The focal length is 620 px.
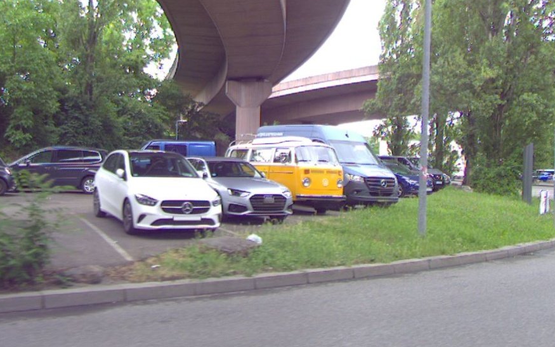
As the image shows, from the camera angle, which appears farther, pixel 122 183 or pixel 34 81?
pixel 34 81

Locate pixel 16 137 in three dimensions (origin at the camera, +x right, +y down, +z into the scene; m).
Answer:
(-14.08, -1.84, 32.08)

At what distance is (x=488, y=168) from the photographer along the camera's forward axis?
37423 mm

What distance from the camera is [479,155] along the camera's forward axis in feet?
126

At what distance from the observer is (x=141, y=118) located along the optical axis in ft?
153

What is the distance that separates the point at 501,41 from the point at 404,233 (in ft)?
86.3

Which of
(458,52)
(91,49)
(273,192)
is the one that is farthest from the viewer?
(91,49)

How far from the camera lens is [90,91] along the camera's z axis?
3844cm

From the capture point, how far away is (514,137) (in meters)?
38.2

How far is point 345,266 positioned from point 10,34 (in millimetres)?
29422

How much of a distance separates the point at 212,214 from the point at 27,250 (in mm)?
4696

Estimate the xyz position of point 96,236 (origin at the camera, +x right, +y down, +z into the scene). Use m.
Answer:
(-3.18, 1.06, 10.64)

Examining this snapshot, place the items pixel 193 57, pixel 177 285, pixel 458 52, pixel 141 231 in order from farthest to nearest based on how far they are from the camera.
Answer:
pixel 193 57, pixel 458 52, pixel 141 231, pixel 177 285

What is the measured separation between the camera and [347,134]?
66.4 feet

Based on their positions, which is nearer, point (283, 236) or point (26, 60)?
point (283, 236)

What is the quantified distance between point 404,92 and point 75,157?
149ft

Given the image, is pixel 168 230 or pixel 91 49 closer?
pixel 168 230

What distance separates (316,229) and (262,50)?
33353 mm

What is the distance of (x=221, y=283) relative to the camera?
8.77m

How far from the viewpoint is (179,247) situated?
990cm

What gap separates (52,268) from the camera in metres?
7.88

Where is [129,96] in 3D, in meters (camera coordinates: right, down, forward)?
(-11.44, -5.76, 47.30)

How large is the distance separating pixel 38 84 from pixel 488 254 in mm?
26614
